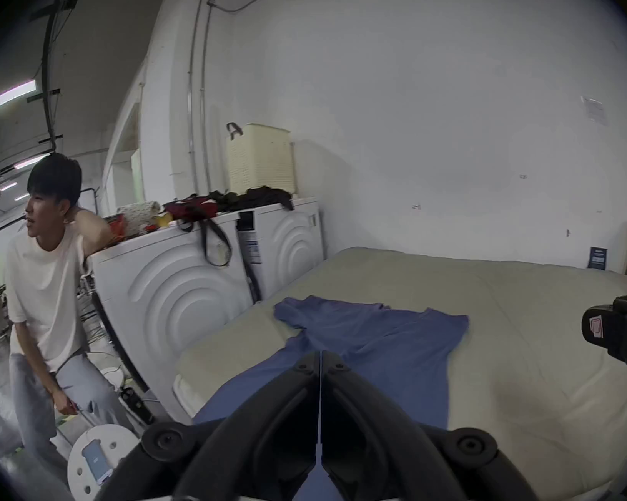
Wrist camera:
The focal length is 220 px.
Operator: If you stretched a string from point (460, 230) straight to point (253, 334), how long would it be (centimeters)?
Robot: 115 centimeters
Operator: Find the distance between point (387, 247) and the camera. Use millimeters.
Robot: 1309 millimeters
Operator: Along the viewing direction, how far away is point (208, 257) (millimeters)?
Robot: 715 millimeters
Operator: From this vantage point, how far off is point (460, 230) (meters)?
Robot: 1.04 meters
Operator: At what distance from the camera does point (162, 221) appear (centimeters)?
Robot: 76 centimeters
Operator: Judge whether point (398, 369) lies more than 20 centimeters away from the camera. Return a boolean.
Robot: True
